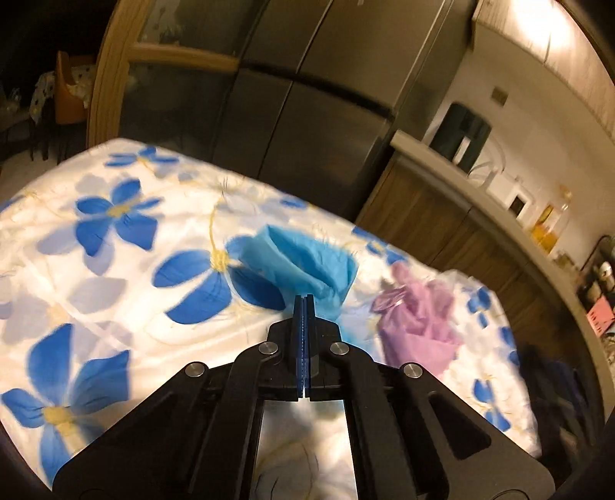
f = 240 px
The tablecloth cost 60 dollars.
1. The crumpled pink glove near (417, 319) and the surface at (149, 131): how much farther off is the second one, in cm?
Something like 58.7cm.
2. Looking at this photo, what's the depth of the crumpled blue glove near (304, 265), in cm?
14.4cm from the camera.
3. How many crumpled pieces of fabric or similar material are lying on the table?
Two
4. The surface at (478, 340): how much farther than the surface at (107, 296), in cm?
The gap is 15.2cm.
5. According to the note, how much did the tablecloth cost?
60 dollars
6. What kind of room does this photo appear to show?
It appears to be a kitchen or dining area.
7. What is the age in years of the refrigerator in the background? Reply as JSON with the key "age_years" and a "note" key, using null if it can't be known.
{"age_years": null, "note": "The photo does not show how old it is, so I can't tell."}
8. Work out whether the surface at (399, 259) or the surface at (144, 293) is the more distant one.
The surface at (399, 259), it's more distant.
